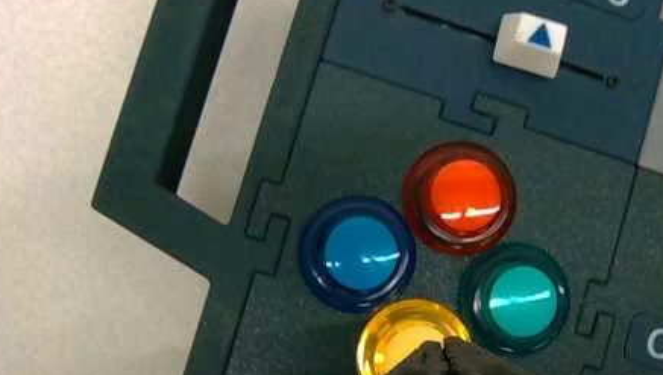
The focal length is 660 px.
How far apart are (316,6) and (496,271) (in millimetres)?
91

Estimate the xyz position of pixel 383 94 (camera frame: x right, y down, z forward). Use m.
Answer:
(0.015, -0.026, 0.191)

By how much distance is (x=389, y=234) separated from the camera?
7.12 inches

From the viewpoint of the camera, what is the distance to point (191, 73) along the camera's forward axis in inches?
7.57

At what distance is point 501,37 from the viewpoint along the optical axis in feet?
0.612

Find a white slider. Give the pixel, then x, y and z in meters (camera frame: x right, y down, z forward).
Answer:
(530, 40), at (0.055, -0.040, 0.180)

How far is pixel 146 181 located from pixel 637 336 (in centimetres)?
14.9

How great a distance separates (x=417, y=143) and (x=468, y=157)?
1.5 cm

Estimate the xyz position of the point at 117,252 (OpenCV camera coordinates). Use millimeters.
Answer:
(-83, 26, 266)

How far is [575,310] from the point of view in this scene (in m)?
0.186

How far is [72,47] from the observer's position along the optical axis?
27.6 cm

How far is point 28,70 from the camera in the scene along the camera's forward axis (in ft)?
0.900

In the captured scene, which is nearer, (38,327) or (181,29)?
(181,29)

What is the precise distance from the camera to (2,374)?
258 millimetres

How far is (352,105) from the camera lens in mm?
191

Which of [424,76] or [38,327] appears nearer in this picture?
[424,76]

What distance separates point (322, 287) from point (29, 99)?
15.9 centimetres

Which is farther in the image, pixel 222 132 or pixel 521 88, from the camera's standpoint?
pixel 222 132

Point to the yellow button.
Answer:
(404, 336)
